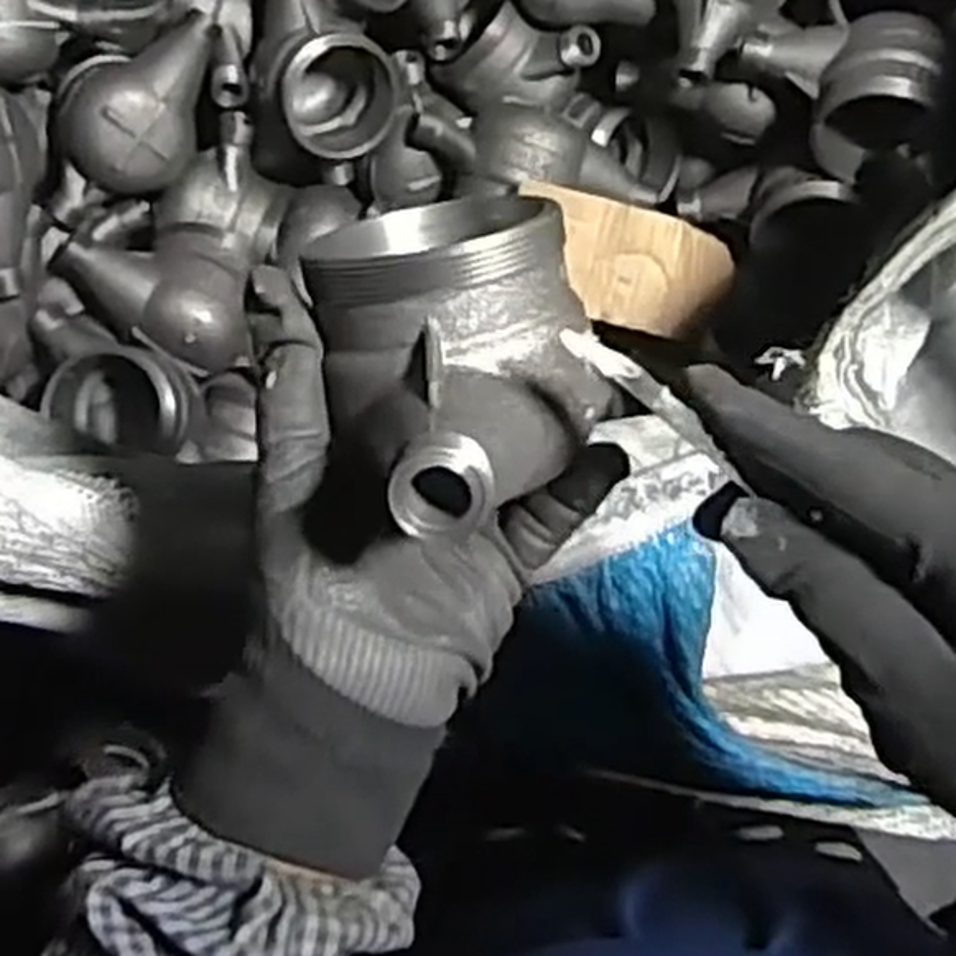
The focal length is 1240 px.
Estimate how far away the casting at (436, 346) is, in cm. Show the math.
Edges: (400, 209), (485, 521)
True size ≈ 8.9 cm
Apparent size = √((485 − 400)² + (521 − 209)²) = 323 px
Distance = focal length × true size / apparent size = 1240 × 8.9 / 323 = 34.2 cm
